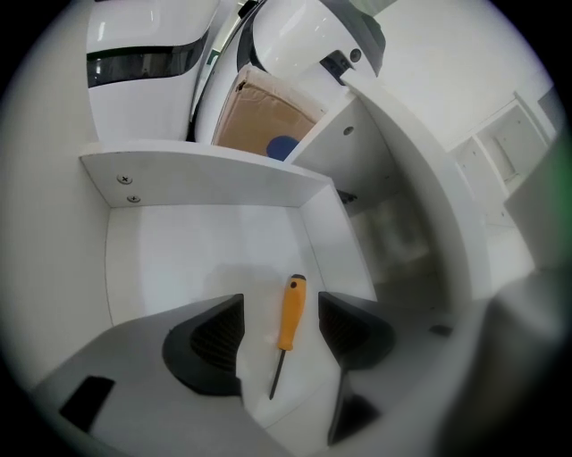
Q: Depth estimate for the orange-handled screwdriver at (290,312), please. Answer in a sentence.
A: The distance from the camera to the orange-handled screwdriver at (290,312) comes out to 14.6 centimeters.
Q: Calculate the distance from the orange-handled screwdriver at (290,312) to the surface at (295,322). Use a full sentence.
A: The 3D distance between the orange-handled screwdriver at (290,312) and the surface at (295,322) comes to 1.5 centimeters.
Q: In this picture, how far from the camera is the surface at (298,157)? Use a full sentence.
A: The camera sees the surface at (298,157) at a depth of 16.4 centimeters.
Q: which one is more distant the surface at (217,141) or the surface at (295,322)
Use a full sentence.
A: Comparing the surface at (217,141) with the surface at (295,322), the object at greater depth is the surface at (217,141).
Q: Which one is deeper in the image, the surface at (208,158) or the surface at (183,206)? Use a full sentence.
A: Comparing the surface at (183,206) with the surface at (208,158), the object at greater depth is the surface at (183,206).
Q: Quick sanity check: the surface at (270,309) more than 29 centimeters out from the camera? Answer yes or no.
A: no
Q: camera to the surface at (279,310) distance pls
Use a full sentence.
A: In this image, the depth of the surface at (279,310) is roughly 15.5 centimeters.
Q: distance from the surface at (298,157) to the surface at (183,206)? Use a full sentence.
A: In the real scene, the surface at (298,157) and the surface at (183,206) are separated by 15.6 centimeters, point to point.
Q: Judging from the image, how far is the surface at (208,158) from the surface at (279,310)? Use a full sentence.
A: The vector from the surface at (208,158) to the surface at (279,310) has a length of 18.3 centimeters.
